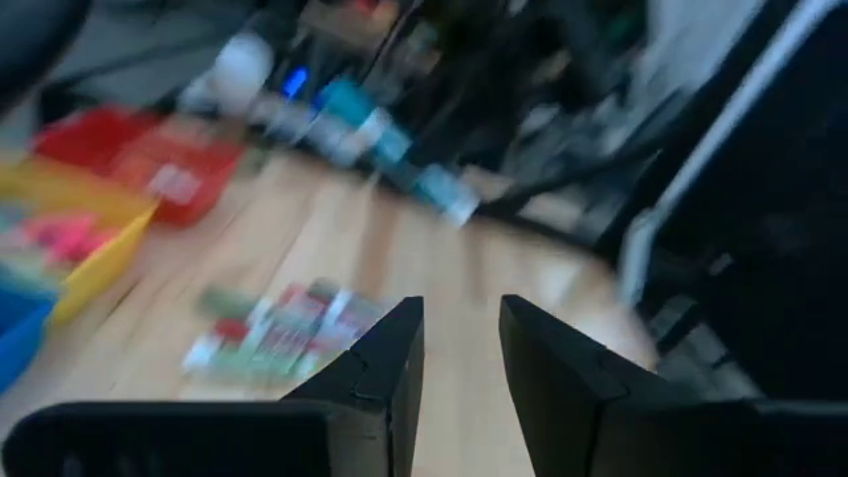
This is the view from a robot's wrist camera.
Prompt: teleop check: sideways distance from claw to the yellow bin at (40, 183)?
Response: 0.332 meters left

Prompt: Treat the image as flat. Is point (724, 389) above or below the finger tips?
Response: below

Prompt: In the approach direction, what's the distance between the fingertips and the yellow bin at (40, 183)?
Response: roughly 0.251 meters

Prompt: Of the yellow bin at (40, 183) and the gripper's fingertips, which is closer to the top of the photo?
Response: the yellow bin at (40, 183)

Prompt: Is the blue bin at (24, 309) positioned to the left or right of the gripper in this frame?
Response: left

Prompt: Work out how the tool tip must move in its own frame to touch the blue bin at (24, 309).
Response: 0.267 meters left, 0.077 meters down, 0.142 meters forward

